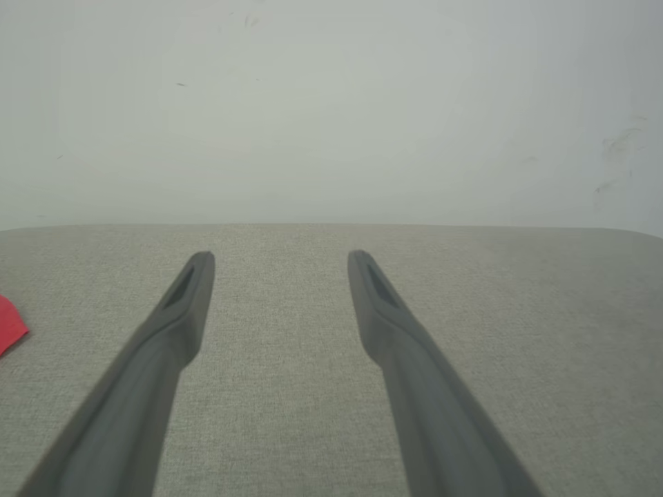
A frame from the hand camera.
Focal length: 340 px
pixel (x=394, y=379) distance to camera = 7.2 cm
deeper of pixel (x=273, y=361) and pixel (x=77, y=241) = pixel (x=77, y=241)
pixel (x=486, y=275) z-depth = 39.7 cm
